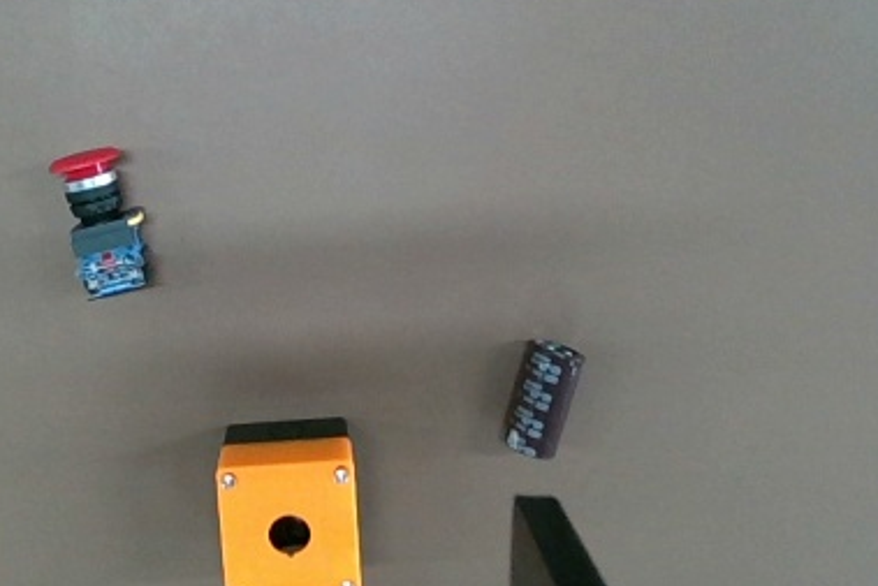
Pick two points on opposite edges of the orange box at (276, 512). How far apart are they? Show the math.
Real span ≈ 7.2 cm
Endpoints: (218, 516), (355, 509)
Apparent span = √((355 − 218)² + (516 − 509)²) = 137 px
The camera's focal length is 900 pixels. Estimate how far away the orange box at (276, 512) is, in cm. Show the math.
Distance from the camera = focal length × real span ÷ apparent span = 900 × 7.2 ÷ 137 = 47.3 cm
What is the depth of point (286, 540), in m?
0.481
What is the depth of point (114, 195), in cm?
48.7
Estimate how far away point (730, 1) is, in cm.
50.2
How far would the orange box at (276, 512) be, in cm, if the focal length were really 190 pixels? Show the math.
Distance from the camera = focal length × real span ÷ apparent span = 190 × 7.2 ÷ 137 = 10.0 cm
